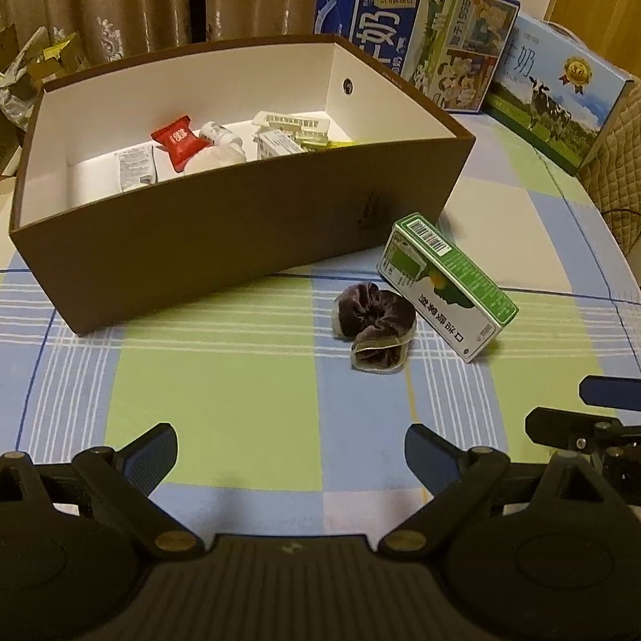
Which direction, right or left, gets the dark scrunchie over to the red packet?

Left

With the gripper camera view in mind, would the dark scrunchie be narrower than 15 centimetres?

Yep

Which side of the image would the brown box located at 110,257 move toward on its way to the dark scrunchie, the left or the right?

Right

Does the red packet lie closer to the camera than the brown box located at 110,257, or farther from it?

Farther

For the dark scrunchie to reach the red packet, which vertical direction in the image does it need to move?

Up

